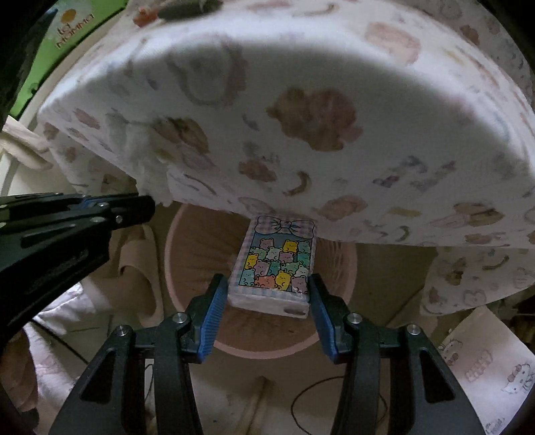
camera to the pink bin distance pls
approx. 9.8 inches
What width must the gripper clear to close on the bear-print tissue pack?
approx. 2.0 inches
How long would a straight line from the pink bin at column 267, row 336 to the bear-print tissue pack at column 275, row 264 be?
approx. 6.7 inches
